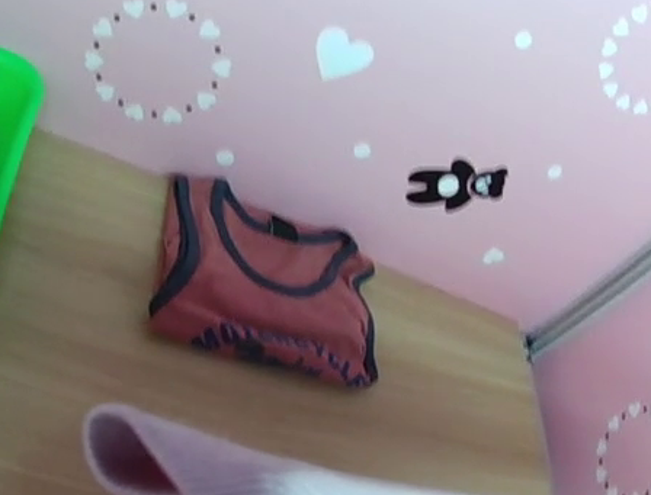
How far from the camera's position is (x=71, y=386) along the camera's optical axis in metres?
0.542

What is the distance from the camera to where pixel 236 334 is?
2.187ft

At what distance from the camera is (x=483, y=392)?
90.4 centimetres

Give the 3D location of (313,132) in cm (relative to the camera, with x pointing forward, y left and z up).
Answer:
(74.5, 1.4, 14.0)

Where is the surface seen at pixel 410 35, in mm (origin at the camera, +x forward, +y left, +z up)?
(654, -100, 237)

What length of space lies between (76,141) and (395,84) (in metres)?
0.403

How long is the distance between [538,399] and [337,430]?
0.511m

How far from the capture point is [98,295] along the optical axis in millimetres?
618

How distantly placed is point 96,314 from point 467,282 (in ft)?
1.983

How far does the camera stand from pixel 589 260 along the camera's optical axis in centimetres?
96.4

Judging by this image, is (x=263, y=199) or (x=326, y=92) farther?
(x=263, y=199)

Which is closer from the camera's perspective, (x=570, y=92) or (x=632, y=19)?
(x=632, y=19)

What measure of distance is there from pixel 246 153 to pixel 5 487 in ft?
1.606

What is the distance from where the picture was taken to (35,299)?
22.41 inches

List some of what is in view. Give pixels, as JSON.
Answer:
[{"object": "green mesh basket", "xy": [13, 97]}]

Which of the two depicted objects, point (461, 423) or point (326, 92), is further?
point (461, 423)

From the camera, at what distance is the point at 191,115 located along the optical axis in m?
0.711

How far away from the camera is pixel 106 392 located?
1.841 ft
